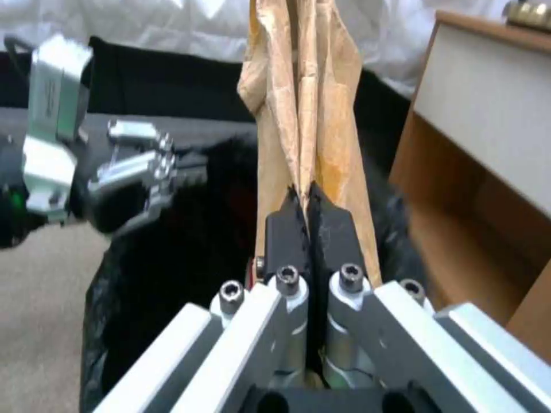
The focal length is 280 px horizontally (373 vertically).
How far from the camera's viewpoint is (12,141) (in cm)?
19.6

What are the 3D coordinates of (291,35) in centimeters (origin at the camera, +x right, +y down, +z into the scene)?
(0.8, -6.7, 14.4)

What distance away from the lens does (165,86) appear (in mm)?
640

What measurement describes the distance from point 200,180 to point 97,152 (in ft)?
0.25

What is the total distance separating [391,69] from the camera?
0.69 metres

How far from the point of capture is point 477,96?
513 mm

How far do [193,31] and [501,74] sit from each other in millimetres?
565

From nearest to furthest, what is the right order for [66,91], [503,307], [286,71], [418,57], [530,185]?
[286,71]
[66,91]
[530,185]
[503,307]
[418,57]

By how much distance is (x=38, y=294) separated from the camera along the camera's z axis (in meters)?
0.51

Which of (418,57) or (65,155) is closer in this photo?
(65,155)

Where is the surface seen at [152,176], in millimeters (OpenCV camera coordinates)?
(-93, -18, 210)

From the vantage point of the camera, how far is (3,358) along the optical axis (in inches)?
17.16

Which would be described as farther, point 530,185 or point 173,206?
point 530,185

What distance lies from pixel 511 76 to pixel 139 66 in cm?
70.7

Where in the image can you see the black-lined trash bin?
(189, 253)

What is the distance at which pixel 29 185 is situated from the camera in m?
0.19

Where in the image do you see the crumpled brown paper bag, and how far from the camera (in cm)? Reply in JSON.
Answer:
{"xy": [304, 108], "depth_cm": 13.3}

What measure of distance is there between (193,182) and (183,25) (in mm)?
421

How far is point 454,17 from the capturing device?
557 mm
